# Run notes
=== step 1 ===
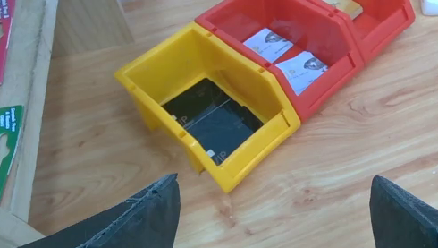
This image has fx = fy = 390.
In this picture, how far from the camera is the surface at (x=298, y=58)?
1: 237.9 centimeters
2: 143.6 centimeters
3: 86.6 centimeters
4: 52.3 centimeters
4
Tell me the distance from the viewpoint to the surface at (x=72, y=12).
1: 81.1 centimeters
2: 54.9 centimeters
2
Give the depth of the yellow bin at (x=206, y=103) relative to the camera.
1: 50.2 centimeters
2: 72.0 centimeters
1
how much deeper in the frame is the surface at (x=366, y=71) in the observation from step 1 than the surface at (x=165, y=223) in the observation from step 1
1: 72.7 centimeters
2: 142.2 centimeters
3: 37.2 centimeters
3
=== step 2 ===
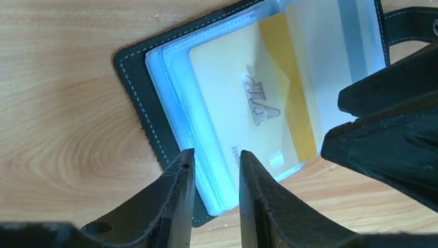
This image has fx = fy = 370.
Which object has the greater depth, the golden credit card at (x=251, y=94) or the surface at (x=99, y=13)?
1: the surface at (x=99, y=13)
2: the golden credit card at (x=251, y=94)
2
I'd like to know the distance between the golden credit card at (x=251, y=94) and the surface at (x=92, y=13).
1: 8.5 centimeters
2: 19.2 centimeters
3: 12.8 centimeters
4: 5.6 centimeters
1
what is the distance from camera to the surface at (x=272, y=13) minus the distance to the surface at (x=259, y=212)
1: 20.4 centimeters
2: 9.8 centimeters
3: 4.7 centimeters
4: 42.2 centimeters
2
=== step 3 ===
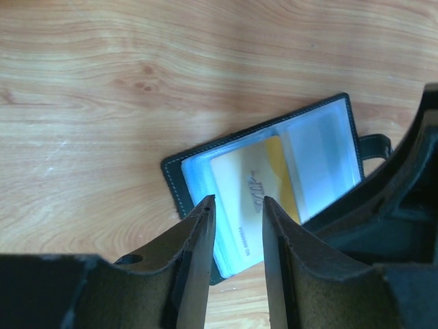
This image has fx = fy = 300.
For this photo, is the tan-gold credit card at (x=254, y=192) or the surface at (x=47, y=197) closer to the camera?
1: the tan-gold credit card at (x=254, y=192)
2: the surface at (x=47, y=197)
2
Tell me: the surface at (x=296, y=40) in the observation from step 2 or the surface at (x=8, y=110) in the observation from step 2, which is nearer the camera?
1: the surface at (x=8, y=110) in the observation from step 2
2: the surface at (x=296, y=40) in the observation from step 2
1
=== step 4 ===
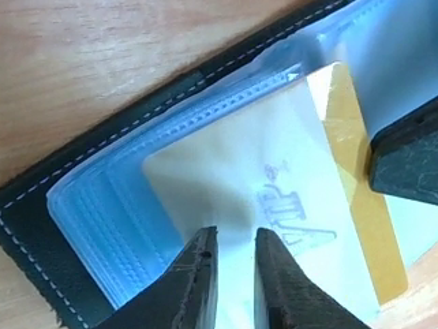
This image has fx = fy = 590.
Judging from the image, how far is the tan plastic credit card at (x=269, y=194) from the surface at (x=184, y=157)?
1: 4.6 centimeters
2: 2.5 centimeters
2
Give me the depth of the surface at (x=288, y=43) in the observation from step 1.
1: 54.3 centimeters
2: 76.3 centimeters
1
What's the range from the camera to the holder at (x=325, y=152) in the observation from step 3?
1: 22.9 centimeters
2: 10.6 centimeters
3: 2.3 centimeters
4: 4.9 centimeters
1
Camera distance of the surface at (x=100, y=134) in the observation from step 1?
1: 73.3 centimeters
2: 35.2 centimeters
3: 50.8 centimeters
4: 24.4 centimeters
3
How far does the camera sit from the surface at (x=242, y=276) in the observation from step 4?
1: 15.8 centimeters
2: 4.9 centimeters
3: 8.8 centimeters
1
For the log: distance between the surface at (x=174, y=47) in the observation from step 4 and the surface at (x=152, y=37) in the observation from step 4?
0.6 centimeters
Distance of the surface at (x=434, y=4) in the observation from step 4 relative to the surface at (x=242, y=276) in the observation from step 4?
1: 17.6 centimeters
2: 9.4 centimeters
2
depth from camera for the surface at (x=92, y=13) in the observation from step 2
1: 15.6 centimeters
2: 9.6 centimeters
1
